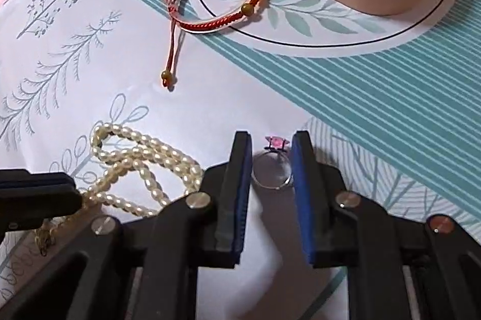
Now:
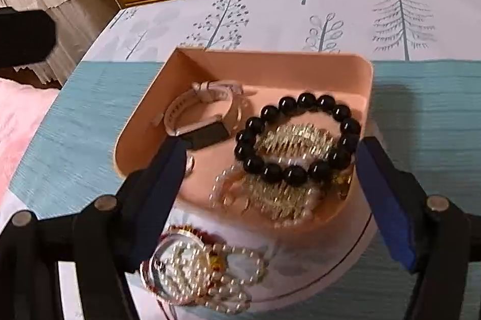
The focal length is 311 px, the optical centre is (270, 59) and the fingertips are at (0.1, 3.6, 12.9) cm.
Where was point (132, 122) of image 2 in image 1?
out of view
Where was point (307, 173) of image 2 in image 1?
out of view
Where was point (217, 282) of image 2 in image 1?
[249, 13]
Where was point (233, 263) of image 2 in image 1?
[275, 4]
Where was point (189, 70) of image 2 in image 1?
out of view
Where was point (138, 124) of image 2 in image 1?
out of view
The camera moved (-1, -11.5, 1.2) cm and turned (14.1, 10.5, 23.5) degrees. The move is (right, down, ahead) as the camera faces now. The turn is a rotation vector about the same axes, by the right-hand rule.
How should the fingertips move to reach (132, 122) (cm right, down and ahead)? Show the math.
Match in image 1: out of view, so can't triangulate
Depth: about 22.8 cm
Right of the camera: about -11.0 cm
Down from the camera: about 5.1 cm
From the fingertips = (right, down, depth) - fingertips = (-11.0, 5.1, 22.8) - (0.1, 3.6, 12.9) = (-11.1, 1.5, 9.9) cm
Would the fingertips close on that exact spot? no
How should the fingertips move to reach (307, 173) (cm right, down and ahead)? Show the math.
Match in image 1: out of view, so can't triangulate
Depth: about 17.9 cm
Right of the camera: about 2.2 cm
Down from the camera: about 7.0 cm
From the fingertips = (right, down, depth) - fingertips = (2.2, 7.0, 17.9) - (0.1, 3.6, 12.9) = (2.1, 3.4, 5.0) cm
Would the fingertips close on that exact spot? no
